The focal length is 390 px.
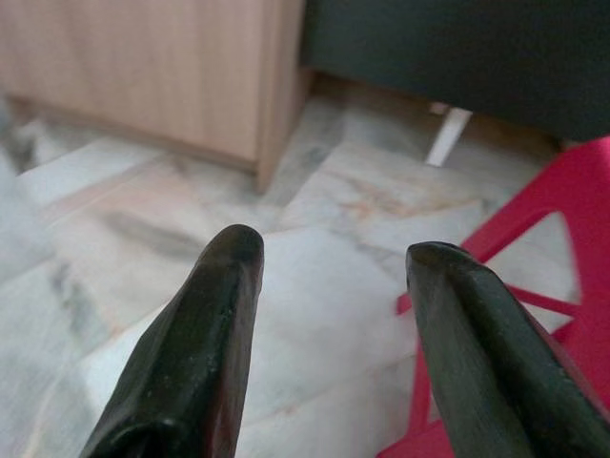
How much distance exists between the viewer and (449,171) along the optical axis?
975 mm

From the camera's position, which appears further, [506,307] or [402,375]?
[402,375]

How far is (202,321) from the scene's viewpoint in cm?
6.2

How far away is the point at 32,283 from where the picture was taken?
64.7 cm

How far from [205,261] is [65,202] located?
82.6 centimetres

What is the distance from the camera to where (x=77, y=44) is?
656mm

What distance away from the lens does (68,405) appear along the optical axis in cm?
55.0

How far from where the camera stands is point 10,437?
51.8 cm

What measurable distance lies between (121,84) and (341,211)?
0.494 meters

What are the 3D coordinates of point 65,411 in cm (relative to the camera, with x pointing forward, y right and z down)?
(54.4, -34.5, 26.2)

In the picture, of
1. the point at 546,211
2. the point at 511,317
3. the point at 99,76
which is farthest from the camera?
the point at 99,76

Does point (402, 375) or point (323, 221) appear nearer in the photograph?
point (402, 375)

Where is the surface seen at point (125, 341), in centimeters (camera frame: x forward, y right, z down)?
(61.4, -29.2, 18.2)

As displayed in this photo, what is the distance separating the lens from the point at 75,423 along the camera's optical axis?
0.538 metres

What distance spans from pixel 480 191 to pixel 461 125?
179mm

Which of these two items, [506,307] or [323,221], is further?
[323,221]

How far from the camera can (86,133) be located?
0.879 m

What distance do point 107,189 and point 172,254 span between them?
217 millimetres

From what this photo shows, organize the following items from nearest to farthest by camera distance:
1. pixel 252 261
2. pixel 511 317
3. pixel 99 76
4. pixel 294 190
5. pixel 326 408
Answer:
pixel 511 317, pixel 252 261, pixel 326 408, pixel 99 76, pixel 294 190

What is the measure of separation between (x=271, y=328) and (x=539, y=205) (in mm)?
445

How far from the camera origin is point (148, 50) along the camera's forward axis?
24.81 inches

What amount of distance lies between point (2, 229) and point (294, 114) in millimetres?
622

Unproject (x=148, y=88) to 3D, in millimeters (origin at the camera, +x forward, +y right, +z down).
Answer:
(693, -288, -249)
